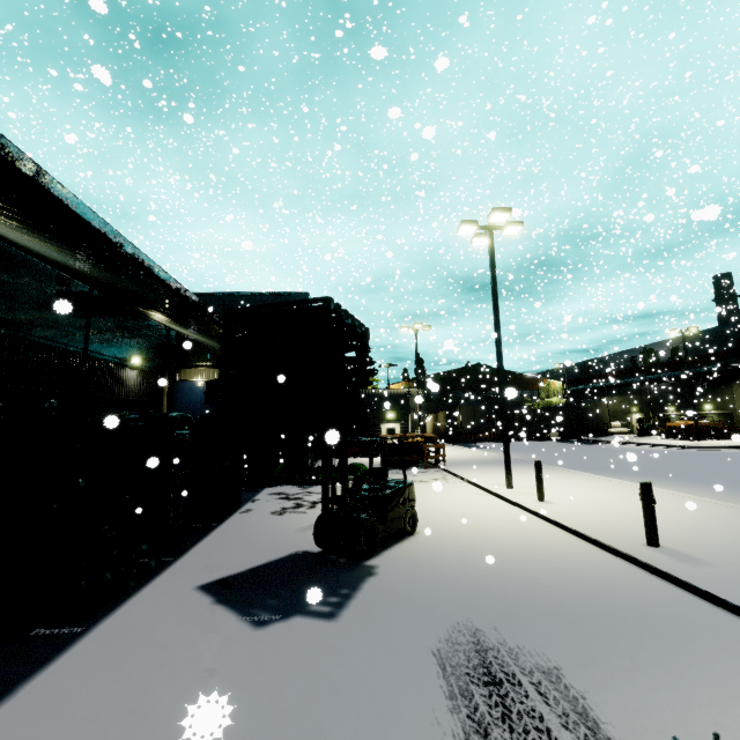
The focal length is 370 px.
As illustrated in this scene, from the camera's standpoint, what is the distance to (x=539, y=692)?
3.52 meters

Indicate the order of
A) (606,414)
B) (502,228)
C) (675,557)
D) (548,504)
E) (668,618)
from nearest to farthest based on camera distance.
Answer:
(668,618) → (675,557) → (548,504) → (502,228) → (606,414)

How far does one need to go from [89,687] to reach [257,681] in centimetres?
170

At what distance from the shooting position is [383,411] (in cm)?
2902

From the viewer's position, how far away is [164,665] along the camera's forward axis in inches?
160

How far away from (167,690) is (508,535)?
6.88 m

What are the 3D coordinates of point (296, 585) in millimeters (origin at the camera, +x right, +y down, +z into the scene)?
(-1194, 3506, 6016)

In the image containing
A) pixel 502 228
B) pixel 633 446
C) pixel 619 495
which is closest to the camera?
pixel 619 495

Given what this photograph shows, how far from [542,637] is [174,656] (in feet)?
14.1

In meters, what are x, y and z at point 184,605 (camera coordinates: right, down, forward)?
(-2.74, 3.47, 5.45)

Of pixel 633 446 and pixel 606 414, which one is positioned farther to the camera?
pixel 606 414

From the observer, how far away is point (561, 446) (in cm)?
3344

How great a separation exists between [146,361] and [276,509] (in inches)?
443

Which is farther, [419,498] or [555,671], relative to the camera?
[419,498]

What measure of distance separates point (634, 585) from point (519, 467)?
1320 cm

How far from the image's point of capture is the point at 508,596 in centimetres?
545

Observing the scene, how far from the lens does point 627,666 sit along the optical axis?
3848mm

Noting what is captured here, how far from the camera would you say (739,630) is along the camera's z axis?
4438 mm

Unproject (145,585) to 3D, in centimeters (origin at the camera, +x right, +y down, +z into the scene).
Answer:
(-375, 359, 617)

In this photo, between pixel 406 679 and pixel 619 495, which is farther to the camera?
pixel 619 495

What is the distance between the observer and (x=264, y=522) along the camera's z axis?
1000 centimetres

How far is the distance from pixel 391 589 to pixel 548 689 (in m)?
2.66

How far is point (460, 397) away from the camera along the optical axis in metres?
50.7
